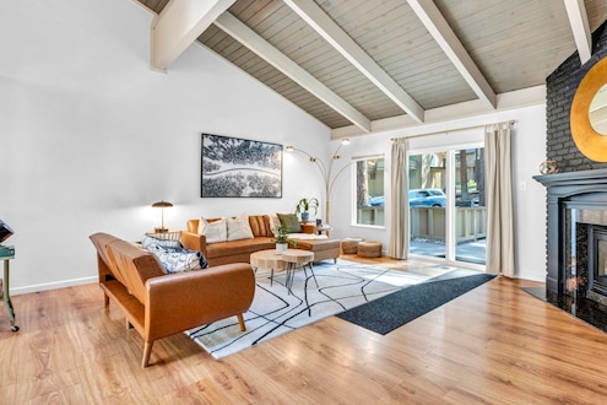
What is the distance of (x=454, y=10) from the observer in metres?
3.47

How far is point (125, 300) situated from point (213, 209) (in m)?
2.91

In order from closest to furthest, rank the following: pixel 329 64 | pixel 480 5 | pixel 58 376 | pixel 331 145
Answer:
pixel 58 376 → pixel 480 5 → pixel 329 64 → pixel 331 145

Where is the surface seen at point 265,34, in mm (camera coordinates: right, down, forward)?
(-537, -2486, 4894)

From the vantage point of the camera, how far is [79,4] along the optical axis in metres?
4.49

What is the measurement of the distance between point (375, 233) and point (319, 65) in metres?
3.31

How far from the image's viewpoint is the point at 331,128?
7253 mm

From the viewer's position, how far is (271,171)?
638cm

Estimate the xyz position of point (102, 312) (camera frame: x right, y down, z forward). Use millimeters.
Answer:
(-1966, 1085, 3510)

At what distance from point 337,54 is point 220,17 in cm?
170

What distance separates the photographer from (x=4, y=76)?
13.5 ft

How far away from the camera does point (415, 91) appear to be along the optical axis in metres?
5.10

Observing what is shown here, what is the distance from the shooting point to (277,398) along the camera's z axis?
6.40 ft

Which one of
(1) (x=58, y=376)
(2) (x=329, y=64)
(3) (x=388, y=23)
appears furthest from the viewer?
(2) (x=329, y=64)

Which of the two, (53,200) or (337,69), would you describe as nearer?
(53,200)

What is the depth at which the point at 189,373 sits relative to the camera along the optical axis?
2.28 m

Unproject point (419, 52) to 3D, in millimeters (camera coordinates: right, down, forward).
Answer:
(1586, -2030, 4237)

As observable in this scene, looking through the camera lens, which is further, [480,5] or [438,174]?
[438,174]

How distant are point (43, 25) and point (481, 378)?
584 centimetres

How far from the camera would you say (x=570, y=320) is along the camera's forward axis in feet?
9.24

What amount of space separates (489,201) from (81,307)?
524 cm

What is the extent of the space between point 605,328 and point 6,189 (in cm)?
631
